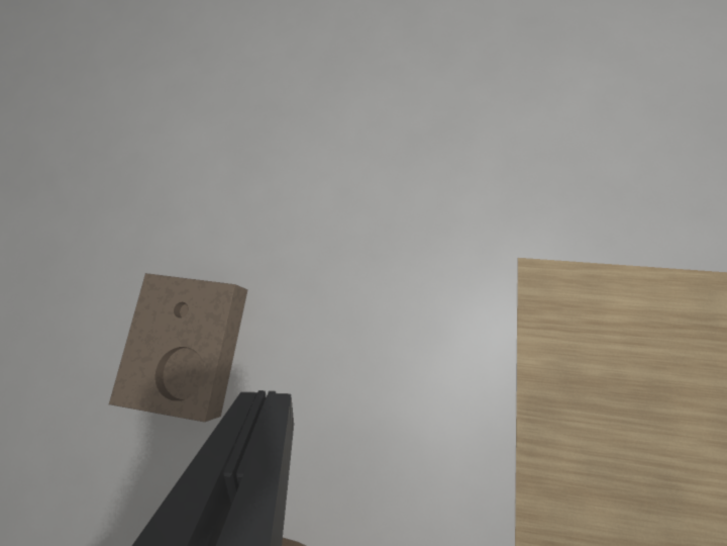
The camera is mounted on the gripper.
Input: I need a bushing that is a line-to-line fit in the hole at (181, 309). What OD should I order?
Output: roughly 0.009 m
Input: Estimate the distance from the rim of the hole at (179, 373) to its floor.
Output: roughly 0.006 m
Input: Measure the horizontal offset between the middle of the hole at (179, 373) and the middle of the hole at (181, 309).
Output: roughly 0.034 m
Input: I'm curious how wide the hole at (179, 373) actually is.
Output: roughly 0.028 m
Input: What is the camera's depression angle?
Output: roughly 76°
